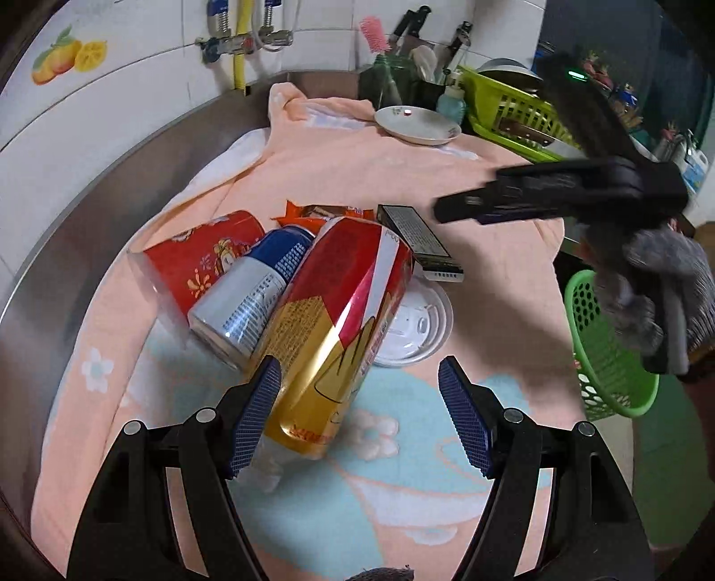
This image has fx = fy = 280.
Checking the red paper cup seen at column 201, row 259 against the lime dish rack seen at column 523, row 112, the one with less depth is the red paper cup.
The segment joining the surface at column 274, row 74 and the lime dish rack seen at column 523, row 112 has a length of 0.522 meters.
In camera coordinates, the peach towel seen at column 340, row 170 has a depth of 0.380 meters.
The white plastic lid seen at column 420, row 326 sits 0.227 meters from the camera.
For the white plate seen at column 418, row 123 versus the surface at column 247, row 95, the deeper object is the white plate seen at column 418, row 123.
